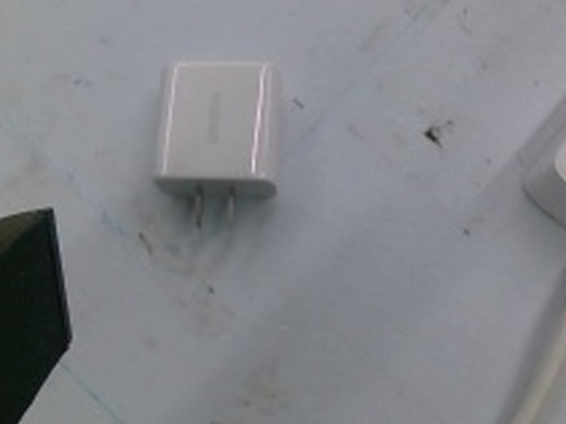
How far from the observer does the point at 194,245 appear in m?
0.24

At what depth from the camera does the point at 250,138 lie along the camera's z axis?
22.4 cm

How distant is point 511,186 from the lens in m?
0.24

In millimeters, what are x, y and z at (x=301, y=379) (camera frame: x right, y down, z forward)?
(7, 64, 221)

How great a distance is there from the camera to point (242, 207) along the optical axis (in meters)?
0.24

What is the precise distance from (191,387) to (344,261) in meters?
0.08

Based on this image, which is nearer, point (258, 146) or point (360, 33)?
point (258, 146)

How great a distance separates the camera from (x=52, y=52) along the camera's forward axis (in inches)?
10.30

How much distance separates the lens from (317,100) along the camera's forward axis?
0.25 m

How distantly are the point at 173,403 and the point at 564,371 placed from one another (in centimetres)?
14.9

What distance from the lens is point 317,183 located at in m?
0.24

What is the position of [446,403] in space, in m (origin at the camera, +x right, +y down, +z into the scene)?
(0.061, 0.072, 0.216)

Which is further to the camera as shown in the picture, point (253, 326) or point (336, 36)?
point (336, 36)

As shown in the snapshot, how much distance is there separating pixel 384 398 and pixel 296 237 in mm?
71

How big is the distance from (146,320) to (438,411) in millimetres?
117

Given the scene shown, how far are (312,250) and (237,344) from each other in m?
0.05

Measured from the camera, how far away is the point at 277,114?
0.23m

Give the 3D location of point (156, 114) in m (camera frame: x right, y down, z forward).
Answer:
(-0.054, -0.042, 0.252)

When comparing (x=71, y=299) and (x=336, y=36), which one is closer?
(x=71, y=299)

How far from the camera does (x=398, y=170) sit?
0.789ft
